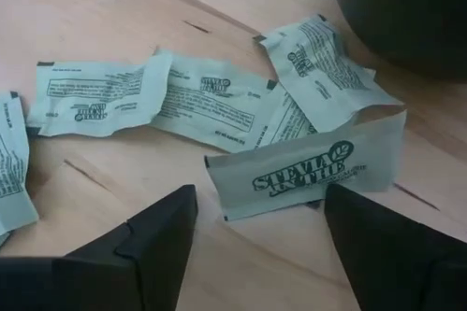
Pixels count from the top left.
**Question:** On the wrist camera, does the arm need to shift up or down to be pointed dead at the cup at (438, 21)?
**Answer:** up

**Question:** Left or right of the gripper: the cup at (438, 21)?
**Answer:** right

**Question:** How far does the cup at (438, 21) lie from the point of view of this shot (inches)? Just the number.
**Answer:** 3.6

